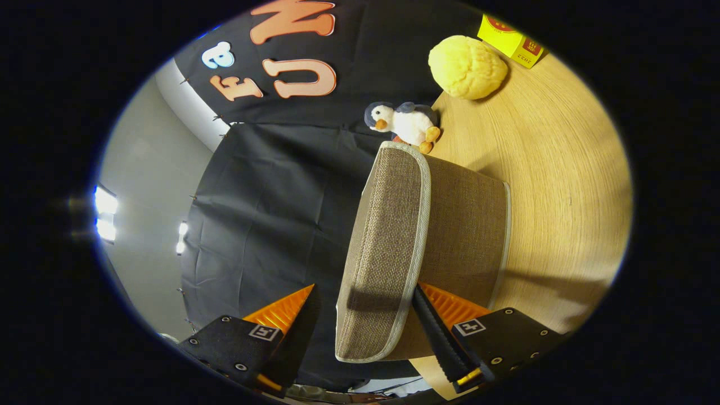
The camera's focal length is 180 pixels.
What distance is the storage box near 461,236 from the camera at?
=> ~15.5 cm
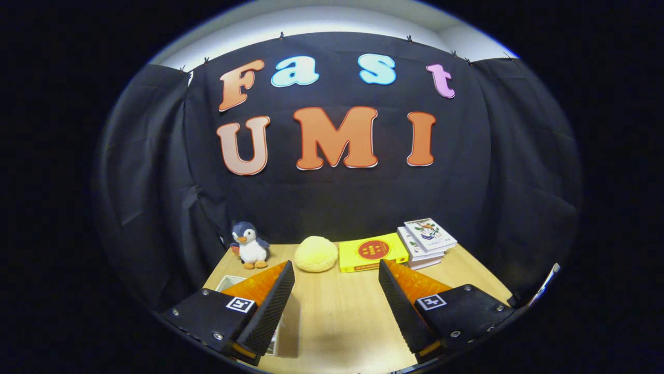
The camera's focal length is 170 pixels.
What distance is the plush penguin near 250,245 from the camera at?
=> ~57.8 cm
